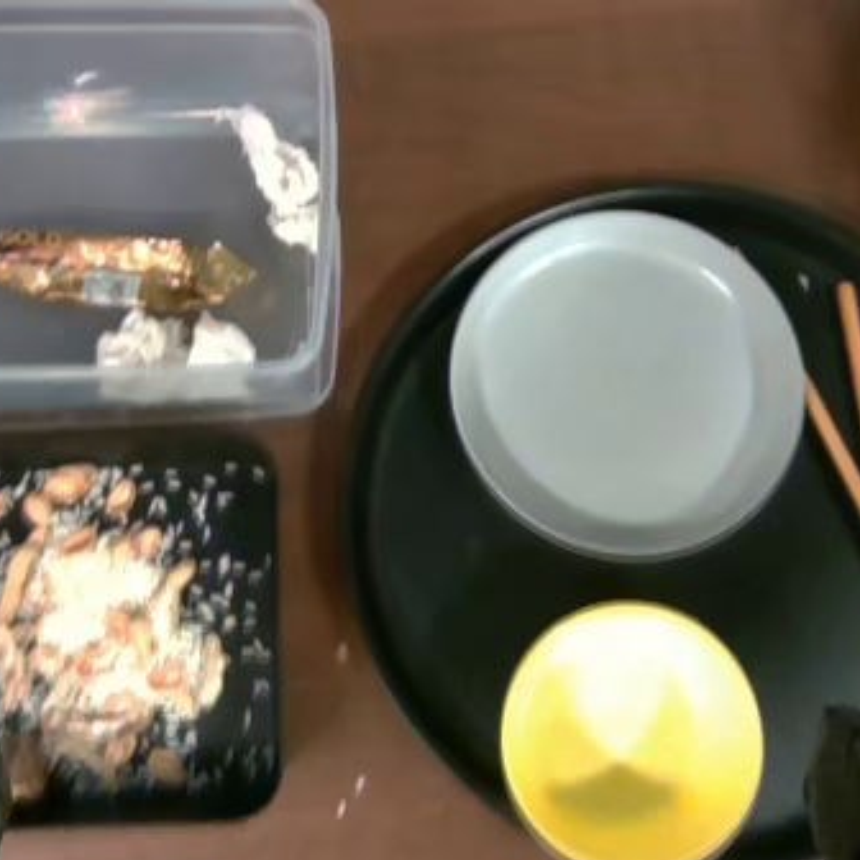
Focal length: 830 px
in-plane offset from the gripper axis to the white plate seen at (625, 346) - 116 millimeters right, 71 millimeters down
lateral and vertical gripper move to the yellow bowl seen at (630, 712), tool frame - 107 millimeters right, 220 millimeters down
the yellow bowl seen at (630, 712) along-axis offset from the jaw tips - 244 millimeters
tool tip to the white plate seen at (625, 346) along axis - 367 millimeters
